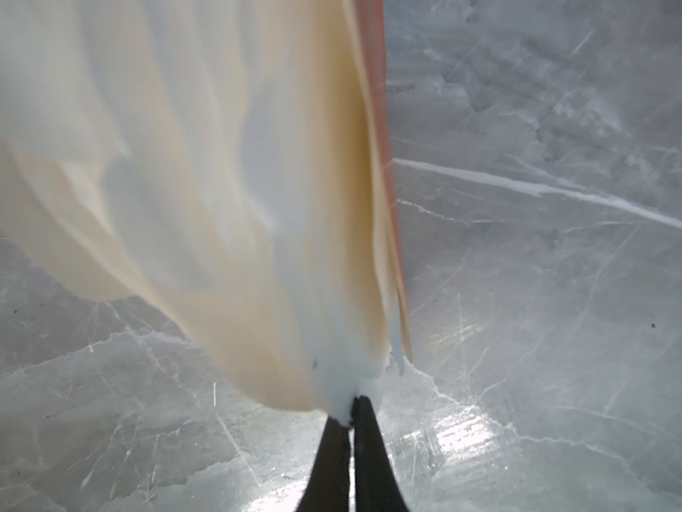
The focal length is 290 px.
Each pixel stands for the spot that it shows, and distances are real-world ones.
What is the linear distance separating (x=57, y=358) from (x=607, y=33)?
31.8 cm

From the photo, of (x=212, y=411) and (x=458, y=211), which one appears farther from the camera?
(x=212, y=411)

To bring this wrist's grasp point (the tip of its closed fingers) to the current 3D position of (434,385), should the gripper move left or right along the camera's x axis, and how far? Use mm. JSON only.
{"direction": "right", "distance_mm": 43}

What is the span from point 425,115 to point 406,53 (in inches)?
1.15

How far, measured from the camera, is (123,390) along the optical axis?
162 mm

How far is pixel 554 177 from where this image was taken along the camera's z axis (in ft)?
0.431

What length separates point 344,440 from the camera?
0.075m

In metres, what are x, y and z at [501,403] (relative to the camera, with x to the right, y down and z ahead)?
(0.081, 0.069, 0.141)

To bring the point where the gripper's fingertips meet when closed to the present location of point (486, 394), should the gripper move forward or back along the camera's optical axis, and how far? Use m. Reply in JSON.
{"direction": "forward", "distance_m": 0.046}

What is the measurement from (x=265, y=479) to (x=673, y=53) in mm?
280

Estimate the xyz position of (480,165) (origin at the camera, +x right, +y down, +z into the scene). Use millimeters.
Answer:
(68, -41, 135)

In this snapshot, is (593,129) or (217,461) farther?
(217,461)

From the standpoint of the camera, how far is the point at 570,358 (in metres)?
0.136

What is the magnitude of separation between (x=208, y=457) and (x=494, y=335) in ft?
0.525

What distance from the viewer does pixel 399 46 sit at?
13.5 centimetres

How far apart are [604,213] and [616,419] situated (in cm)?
9.4

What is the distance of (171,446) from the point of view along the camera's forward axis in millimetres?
161

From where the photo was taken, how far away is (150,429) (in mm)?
162

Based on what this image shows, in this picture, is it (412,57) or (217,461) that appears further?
(217,461)

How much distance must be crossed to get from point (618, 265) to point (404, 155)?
0.114 metres

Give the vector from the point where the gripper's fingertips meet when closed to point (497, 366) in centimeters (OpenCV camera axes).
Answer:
(7.3, 0.4, 4.4)

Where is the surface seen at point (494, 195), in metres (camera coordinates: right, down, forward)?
(0.075, -0.028, 0.135)

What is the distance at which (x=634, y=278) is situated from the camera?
0.427 ft

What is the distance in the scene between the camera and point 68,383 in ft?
0.543

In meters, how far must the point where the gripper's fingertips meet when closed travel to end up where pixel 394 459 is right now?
0.076
